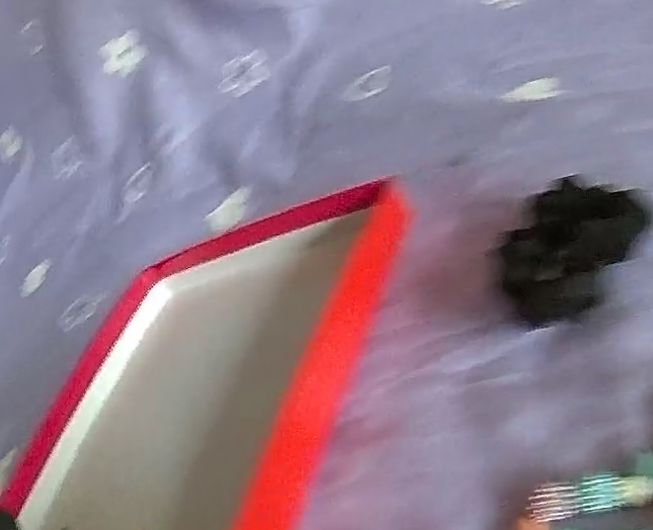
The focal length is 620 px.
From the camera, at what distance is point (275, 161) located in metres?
0.487

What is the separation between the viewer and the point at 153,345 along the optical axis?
0.401m

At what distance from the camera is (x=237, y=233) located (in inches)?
15.58

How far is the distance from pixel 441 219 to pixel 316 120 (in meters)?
0.193

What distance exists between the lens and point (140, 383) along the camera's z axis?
1.223 feet

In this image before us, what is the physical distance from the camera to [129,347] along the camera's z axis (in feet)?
1.355

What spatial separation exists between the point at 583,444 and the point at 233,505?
5.60 inches

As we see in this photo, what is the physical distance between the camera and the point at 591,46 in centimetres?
38.0

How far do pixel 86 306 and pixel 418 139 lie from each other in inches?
11.40

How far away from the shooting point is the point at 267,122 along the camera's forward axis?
20.64 inches

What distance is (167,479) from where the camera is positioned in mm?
282

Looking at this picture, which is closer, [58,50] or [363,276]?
[363,276]

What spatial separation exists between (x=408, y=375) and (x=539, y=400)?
59mm

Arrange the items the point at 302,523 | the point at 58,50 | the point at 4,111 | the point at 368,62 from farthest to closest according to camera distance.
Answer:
the point at 4,111 > the point at 58,50 > the point at 368,62 > the point at 302,523

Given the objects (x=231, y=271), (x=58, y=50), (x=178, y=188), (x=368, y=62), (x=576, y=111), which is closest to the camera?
(x=576, y=111)

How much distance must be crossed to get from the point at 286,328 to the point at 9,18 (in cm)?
55.9

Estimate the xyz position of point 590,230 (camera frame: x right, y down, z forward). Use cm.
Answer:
(10.1, -1.8, 22.9)

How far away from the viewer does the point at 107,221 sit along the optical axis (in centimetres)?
58.3

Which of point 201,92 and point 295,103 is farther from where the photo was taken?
point 201,92

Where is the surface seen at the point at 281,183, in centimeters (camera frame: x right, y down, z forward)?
(-3.3, -6.2, 46.2)

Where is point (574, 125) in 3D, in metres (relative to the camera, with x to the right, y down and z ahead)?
(0.131, -0.083, 0.319)

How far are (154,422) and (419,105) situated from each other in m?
0.264

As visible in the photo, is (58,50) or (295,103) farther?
(58,50)
